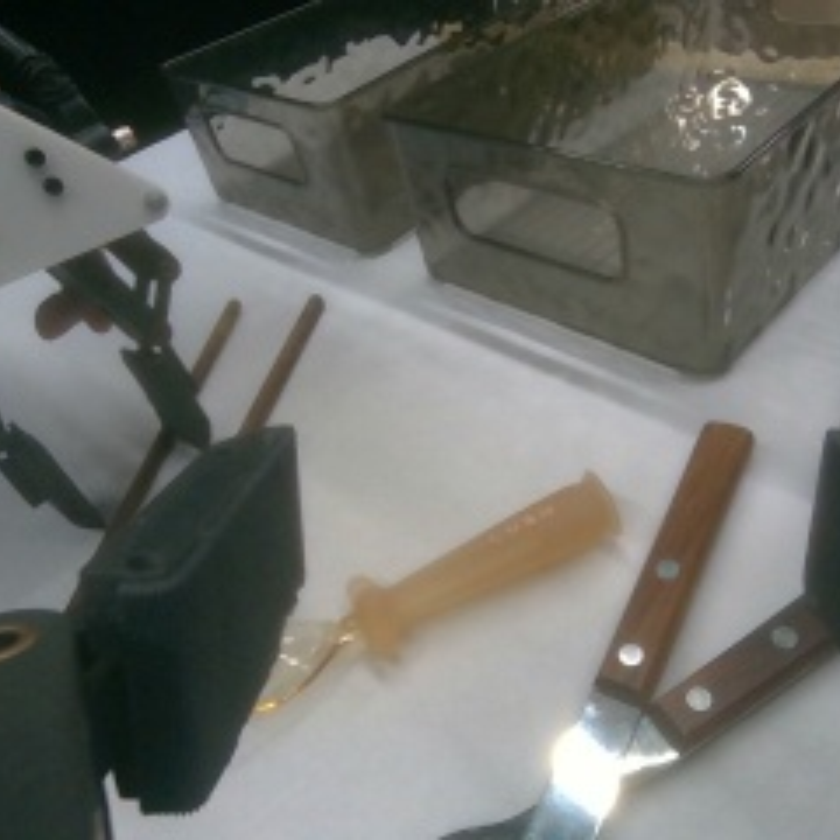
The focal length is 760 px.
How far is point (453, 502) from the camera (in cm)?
24.8
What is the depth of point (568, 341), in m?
0.299
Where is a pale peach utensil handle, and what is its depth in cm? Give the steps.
Position in the image: (561, 526)
Edges: (358, 626), (608, 492)
Size in pixels = sqrt((608 - 358)**2 + (626 - 492)**2) = 284 px
Real size ~ 8.1 cm
Distance = focal length * real size / size in pixels = 760 * 8.1 / 284 = 21.7 cm
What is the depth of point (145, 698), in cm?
6.7
